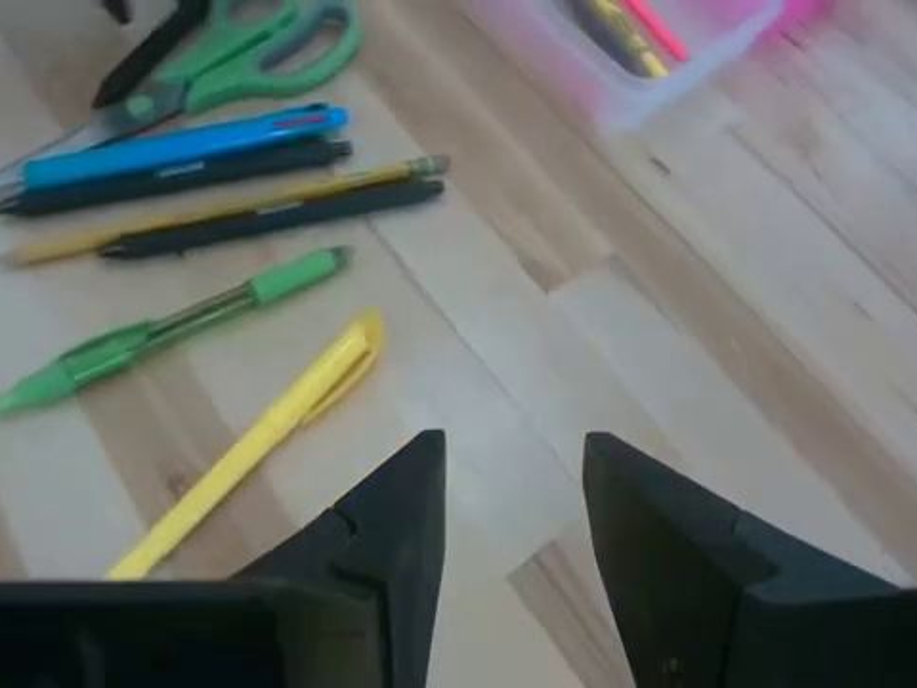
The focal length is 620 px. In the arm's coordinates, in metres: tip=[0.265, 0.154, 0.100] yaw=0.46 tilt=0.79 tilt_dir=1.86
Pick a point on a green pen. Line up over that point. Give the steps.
Green pen: pixel (106, 354)
Spot straight below the gripper: (429, 538)
Error right in the image ~ -0.119 m
Error up in the image ~ 0.060 m
Image right, in the arm's axes = (cos(yaw), sin(yaw)) = (cos(0.46), sin(0.46)) = (0.896, 0.444)
Image up, in the arm's axes = (-sin(yaw), cos(yaw)) = (-0.444, 0.896)
Move = error right * image right + error up * image up = -0.119 * (0.896, 0.444) + 0.060 * (-0.444, 0.896) = (-0.133, 0.001) m
Target = tip + move = (0.265, 0.154) + (-0.133, 0.001) = (0.132, 0.155) m
Length of the move = sqrt((-0.133)**2 + 0.001**2) = 0.133 m
Lined up before the move (within 0.02 m)? 0.133 >= 0.02, so no
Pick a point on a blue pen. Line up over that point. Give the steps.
Blue pen: pixel (199, 144)
Spot straight below the gripper: (429, 538)
Error right in the image ~ -0.103 m
Error up in the image ~ 0.159 m
Image right, in the arm's axes = (cos(yaw), sin(yaw)) = (cos(0.46), sin(0.46)) = (0.896, 0.444)
Image up, in the arm's axes = (-sin(yaw), cos(yaw)) = (-0.444, 0.896)
Move = error right * image right + error up * image up = -0.103 * (0.896, 0.444) + 0.159 * (-0.444, 0.896) = (-0.163, 0.097) m
Target = tip + move = (0.265, 0.154) + (-0.163, 0.097) = (0.102, 0.251) m
Length of the move = sqrt((-0.163)**2 + 0.097**2) = 0.190 m
Lined up before the move (within 0.02 m)? 0.190 >= 0.02, so no
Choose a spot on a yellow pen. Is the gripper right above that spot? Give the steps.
Yellow pen: pixel (339, 369)
Spot straight below the gripper: (429, 538)
Error right in the image ~ -0.036 m
Error up in the image ~ 0.060 m
Image right, in the arm's axes = (cos(yaw), sin(yaw)) = (cos(0.46), sin(0.46)) = (0.896, 0.444)
Image up, in the arm's axes = (-sin(yaw), cos(yaw)) = (-0.444, 0.896)
Move = error right * image right + error up * image up = -0.036 * (0.896, 0.444) + 0.060 * (-0.444, 0.896) = (-0.059, 0.038) m
Target = tip + move = (0.265, 0.154) + (-0.059, 0.038) = (0.206, 0.192) m
Length of the move = sqrt((-0.059)**2 + 0.038**2) = 0.070 m
Lined up (within 0.02 m)? 0.070 >= 0.02, so no
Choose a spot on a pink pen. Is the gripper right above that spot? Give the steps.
Pink pen: pixel (661, 37)
Spot straight below the gripper: (429, 538)
Error right in the image ~ 0.126 m
Error up in the image ~ 0.274 m
Image right, in the arm's axes = (cos(yaw), sin(yaw)) = (cos(0.46), sin(0.46)) = (0.896, 0.444)
Image up, in the arm's axes = (-sin(yaw), cos(yaw)) = (-0.444, 0.896)
Move = error right * image right + error up * image up = 0.126 * (0.896, 0.444) + 0.274 * (-0.444, 0.896) = (-0.009, 0.301) m
Target = tip + move = (0.265, 0.154) + (-0.009, 0.301) = (0.256, 0.455) m
Length of the move = sqrt((-0.009)**2 + 0.301**2) = 0.301 m
Lined up (within 0.02 m)? 0.301 >= 0.02, so no
